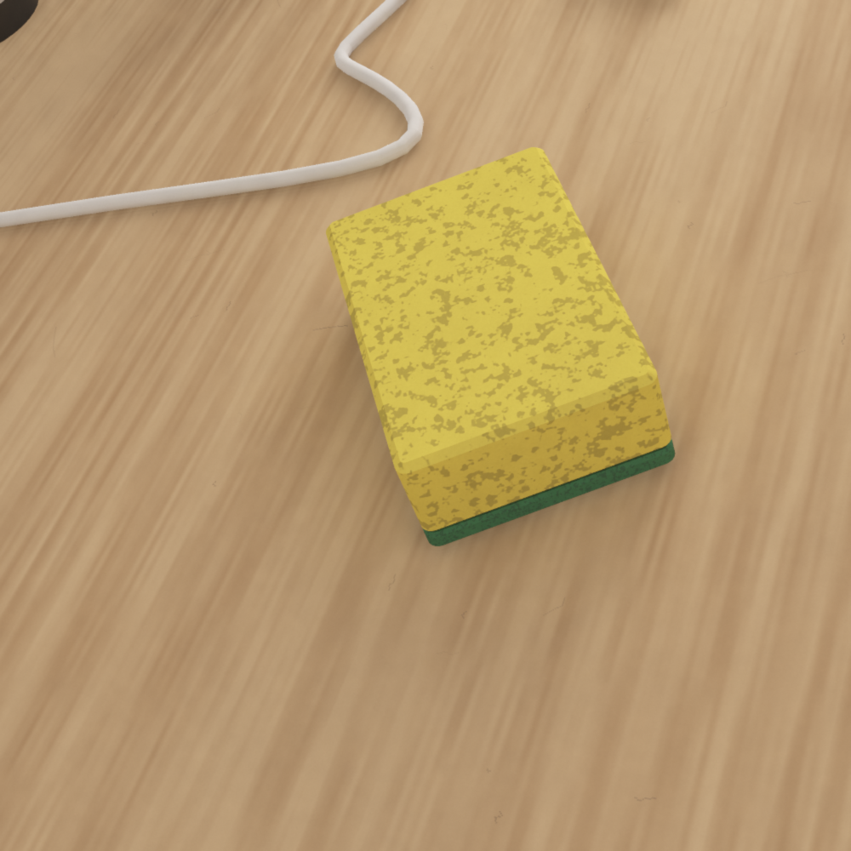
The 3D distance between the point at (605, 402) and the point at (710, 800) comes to 10.0 cm.
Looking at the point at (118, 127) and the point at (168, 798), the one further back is the point at (118, 127).
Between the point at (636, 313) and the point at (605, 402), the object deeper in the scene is the point at (636, 313).
